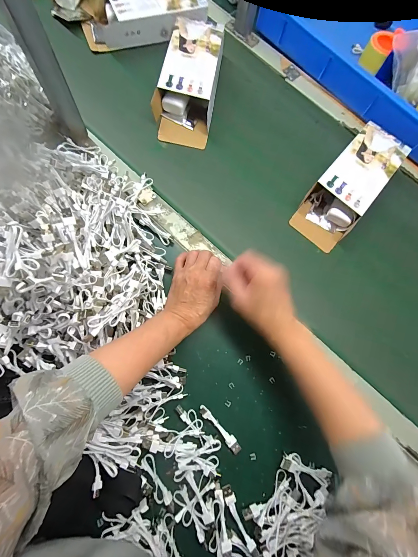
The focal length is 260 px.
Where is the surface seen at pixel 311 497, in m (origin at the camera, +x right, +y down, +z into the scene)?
(0.141, 0.301, 0.353)

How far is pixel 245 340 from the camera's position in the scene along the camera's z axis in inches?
15.99

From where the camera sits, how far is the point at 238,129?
0.55 m

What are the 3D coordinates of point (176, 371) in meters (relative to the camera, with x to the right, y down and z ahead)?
(-0.048, 0.138, 0.381)

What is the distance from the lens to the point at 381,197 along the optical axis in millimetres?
520

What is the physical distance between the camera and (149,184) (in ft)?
1.52

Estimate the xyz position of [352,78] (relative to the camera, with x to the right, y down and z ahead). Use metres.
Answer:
(0.284, -0.395, 0.508)

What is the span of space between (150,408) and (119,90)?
0.65 m

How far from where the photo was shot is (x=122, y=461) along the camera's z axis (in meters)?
0.34

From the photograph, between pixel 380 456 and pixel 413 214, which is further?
pixel 413 214

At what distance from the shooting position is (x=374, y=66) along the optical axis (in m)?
0.56

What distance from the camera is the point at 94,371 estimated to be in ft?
0.83

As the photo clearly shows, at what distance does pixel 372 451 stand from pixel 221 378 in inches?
7.86

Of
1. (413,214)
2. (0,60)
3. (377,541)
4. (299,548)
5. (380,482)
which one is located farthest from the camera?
(413,214)

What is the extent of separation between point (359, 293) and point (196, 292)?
361 millimetres

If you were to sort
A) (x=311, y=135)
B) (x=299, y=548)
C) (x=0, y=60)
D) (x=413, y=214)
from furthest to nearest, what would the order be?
(x=311, y=135)
(x=413, y=214)
(x=0, y=60)
(x=299, y=548)

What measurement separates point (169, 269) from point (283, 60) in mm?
549

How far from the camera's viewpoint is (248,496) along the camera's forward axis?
1.180ft

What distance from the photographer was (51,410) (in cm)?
20.8

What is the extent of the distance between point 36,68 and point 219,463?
0.59m

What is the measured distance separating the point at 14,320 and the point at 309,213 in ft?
1.61

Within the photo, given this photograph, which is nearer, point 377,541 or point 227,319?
point 377,541

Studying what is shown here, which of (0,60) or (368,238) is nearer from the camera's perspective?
(0,60)
